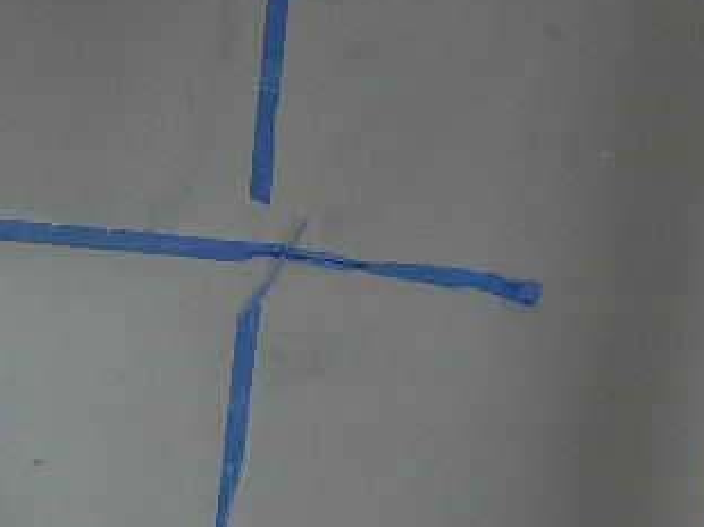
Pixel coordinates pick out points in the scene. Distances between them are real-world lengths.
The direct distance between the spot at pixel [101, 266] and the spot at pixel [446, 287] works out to 0.16 metres.
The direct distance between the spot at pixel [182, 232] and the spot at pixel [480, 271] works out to 0.14 metres.
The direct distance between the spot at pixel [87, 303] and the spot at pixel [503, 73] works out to 0.22 metres.
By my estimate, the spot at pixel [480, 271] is 0.51 metres from the camera.
